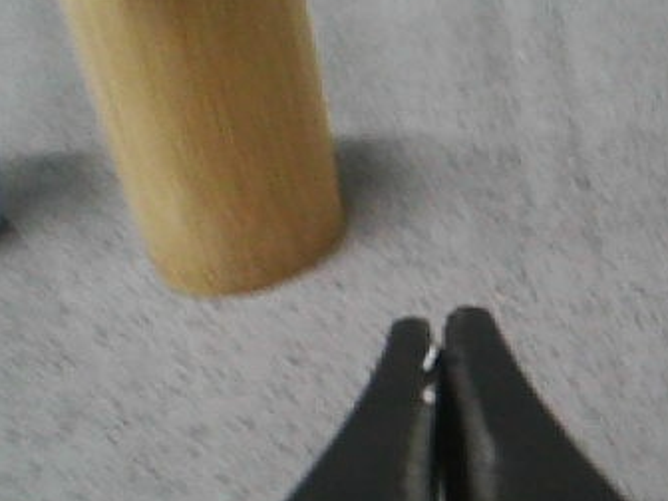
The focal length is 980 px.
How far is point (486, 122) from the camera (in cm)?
46.4
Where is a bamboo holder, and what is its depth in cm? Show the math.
Pixel: (183, 2)
Opposite edges: (105, 124), (318, 77)
Span in pixels = √((318 − 105)² + (124 − 77)²) = 218 px
Actual span ≈ 7.5 cm
Depth = focal length × actual span ÷ span in pixels = 980 × 7.5 ÷ 218 = 33.7 cm
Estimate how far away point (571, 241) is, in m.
0.38
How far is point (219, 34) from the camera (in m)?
0.32
